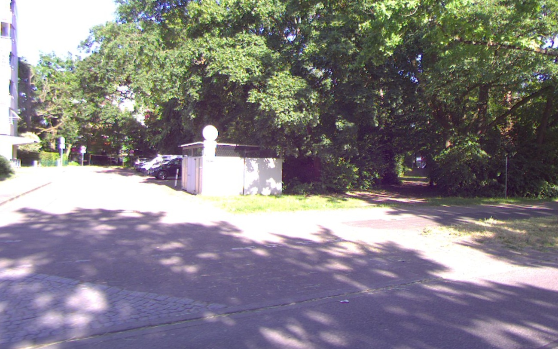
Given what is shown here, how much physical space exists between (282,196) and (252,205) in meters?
3.56

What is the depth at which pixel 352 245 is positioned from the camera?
25.8 ft

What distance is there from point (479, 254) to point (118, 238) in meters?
6.57

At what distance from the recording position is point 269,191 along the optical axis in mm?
18218

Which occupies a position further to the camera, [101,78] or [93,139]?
[93,139]

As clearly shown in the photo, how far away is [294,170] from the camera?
2297 centimetres

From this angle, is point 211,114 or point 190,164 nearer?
point 190,164

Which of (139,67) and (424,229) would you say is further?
(139,67)

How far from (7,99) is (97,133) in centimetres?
3014

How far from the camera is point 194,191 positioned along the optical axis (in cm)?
1759

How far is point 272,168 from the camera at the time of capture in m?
18.8

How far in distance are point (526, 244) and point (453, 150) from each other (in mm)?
13013

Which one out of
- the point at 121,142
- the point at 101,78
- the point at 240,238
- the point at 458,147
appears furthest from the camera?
the point at 121,142

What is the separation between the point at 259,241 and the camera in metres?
8.00

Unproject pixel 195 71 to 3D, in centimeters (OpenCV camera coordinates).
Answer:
(-370, -437, 1884)

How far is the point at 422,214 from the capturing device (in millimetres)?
12121

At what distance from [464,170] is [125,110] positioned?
143ft

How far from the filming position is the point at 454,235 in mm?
9085

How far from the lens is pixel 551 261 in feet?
23.4

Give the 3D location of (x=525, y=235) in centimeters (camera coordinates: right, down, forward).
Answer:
(551, 131, 928)

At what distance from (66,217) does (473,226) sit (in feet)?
31.0

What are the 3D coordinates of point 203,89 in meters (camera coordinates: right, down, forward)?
(-3.31, -3.61, 18.65)

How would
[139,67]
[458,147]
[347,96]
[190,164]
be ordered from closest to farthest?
[347,96]
[190,164]
[458,147]
[139,67]
